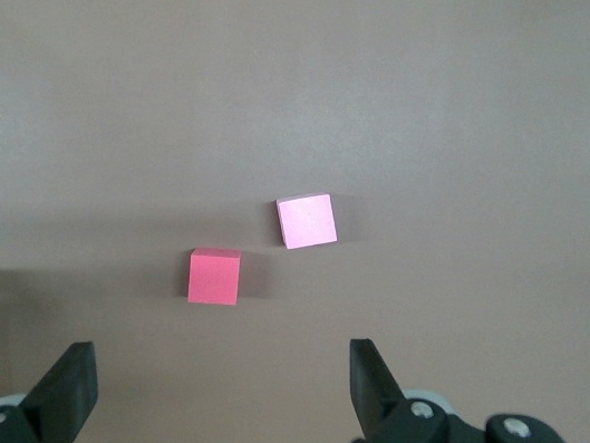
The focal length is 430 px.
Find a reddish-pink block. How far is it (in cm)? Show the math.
Pixel: (213, 266)
Edge pixels: (190, 274), (238, 277)
Apparent size = √((238 − 190)² + (277 − 274)²) = 48 px
Physical size ≈ 5.9 cm
Distance from the camera = focal length × physical size / apparent size = 430 × 5.9 / 48 = 52.9 cm
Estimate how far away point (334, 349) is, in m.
0.593
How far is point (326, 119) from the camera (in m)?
0.581
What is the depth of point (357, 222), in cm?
58.5
